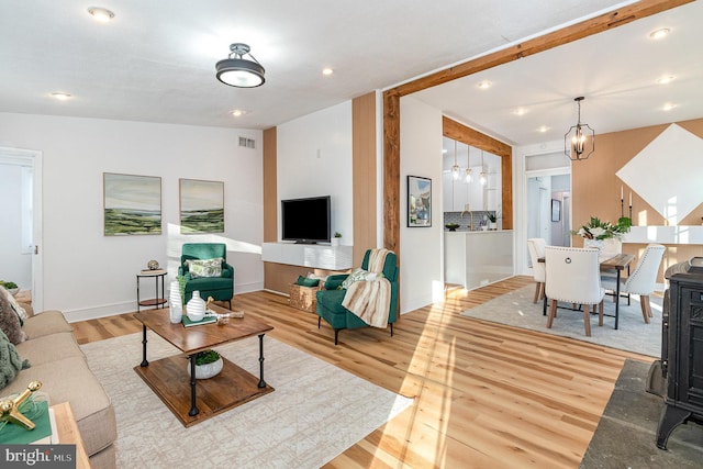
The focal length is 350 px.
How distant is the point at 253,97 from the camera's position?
439 cm

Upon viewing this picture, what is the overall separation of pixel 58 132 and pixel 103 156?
532 millimetres

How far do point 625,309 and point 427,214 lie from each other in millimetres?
2931

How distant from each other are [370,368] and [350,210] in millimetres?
2388

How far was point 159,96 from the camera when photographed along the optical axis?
4094 millimetres

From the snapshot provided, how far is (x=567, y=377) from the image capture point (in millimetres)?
2777

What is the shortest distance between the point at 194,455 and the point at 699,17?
484 cm

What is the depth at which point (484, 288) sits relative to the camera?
252 inches

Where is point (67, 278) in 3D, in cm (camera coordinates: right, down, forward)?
(-372, 58, 453)

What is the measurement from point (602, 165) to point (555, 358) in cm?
513

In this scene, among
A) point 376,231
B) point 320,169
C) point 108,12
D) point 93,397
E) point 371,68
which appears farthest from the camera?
point 320,169

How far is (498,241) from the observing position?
7.07 metres

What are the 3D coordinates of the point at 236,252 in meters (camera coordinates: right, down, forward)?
(-2.01, 0.31, 6.05)

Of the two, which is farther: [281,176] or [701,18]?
[281,176]

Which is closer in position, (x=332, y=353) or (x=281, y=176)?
(x=332, y=353)

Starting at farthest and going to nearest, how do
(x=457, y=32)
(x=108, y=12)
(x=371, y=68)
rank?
(x=371, y=68)
(x=457, y=32)
(x=108, y=12)

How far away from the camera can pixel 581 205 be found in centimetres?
687

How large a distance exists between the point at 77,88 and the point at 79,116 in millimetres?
1114

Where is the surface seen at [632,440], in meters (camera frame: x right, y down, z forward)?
(1.60, 1.18, 1.97)

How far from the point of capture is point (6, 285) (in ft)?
10.7

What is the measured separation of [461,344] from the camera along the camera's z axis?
3.53m

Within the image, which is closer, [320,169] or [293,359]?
[293,359]

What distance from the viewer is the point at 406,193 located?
4711mm
